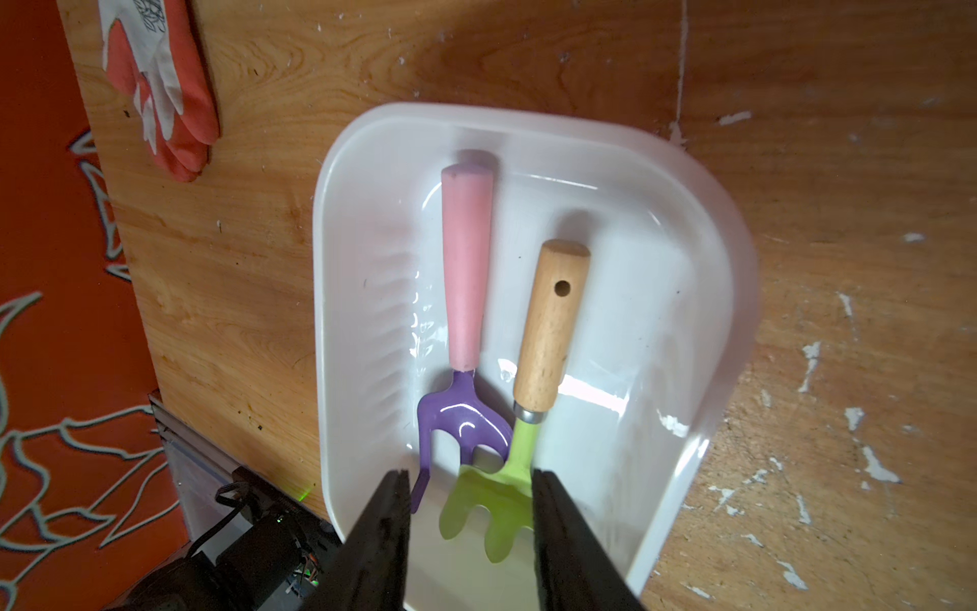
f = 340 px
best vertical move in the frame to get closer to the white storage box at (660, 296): up
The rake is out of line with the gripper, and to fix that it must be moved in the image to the left.
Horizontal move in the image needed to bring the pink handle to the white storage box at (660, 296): right.
